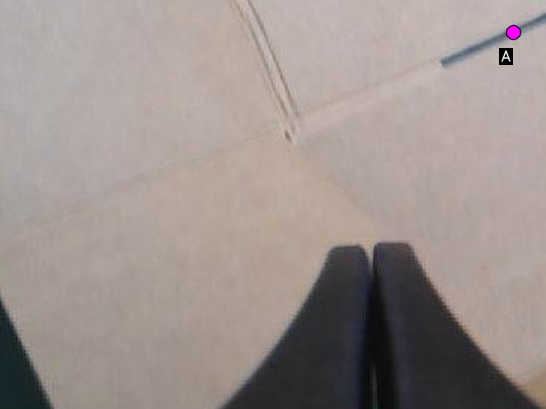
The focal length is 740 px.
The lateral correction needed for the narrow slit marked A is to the right.
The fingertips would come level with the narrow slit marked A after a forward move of 16.8 cm.
